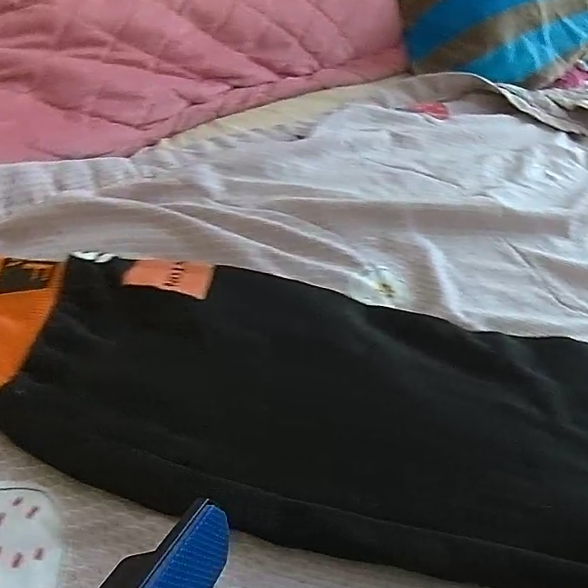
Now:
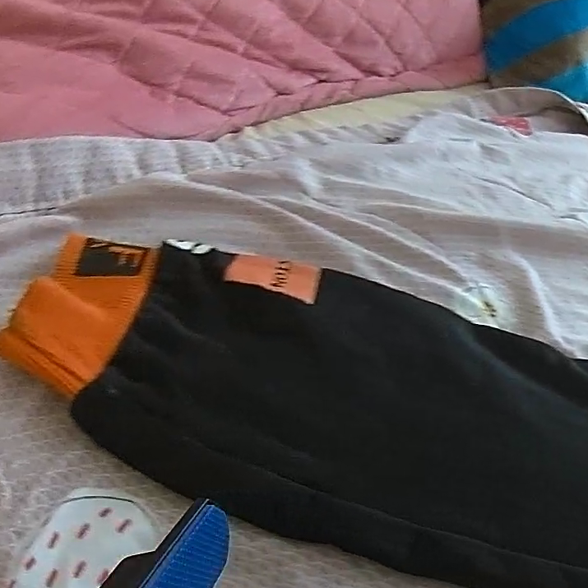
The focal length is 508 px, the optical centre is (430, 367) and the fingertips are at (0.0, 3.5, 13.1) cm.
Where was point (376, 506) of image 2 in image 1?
[252, 482]
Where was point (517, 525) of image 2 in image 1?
[397, 496]
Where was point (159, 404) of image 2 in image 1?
[64, 401]
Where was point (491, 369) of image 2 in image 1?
[378, 347]
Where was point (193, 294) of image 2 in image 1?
[95, 300]
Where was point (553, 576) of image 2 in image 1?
[436, 546]
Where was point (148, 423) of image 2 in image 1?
[51, 419]
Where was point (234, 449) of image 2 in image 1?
[125, 437]
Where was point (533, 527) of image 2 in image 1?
[414, 498]
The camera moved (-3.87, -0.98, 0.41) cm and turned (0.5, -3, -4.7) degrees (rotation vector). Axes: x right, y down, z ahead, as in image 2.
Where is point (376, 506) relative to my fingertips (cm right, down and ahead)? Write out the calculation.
Match in image 1: (252, 482)
Lens distortion: too large to triangulate
Depth by eye ~ 16.7 cm
Right of the camera = (x - centre x) * depth / focal length = (376 - 430) * 16.7 / 508 = -1.8 cm
Down from the camera = (y - centre y) * depth / focal length = (506 - 367) * 16.7 / 508 = 4.6 cm
From the fingertips = (right, down, depth) - fingertips = (-1.8, 4.6, 16.7) - (0.0, 3.5, 13.1) = (-1.8, 1.1, 3.6) cm
Between the fingers? no
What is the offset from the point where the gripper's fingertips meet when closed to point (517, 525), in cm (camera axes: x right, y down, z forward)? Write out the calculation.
Match in image 1: (397, 496)
Lens distortion: small
Corrected for the turn = (397, 496) rotated by (-0.5, 3, 4.7) degrees = (413, 498)
Parallax in x = 413 - 517 = -104 px
Pixels from centre = 413 - 430 = -17 px
Depth = (focal length * move right - pixels from centre * move ahead) / parallax = (508 * (-3.87) - (-17) * 0.41) / (-104) = (-1965.96 - (-6.97)) / (-104) = -1958.99 / (-104) = 18.8 cm
Right of the camera ~ 3.4 cm
Down from the camera ~ 6.1 cm
From the fingertips = (right, down, depth) - fingertips = (3.4, 6.1, 18.8) - (0.0, 3.5, 13.1) = (3.4, 2.6, 5.7) cm
Between the fingers? no
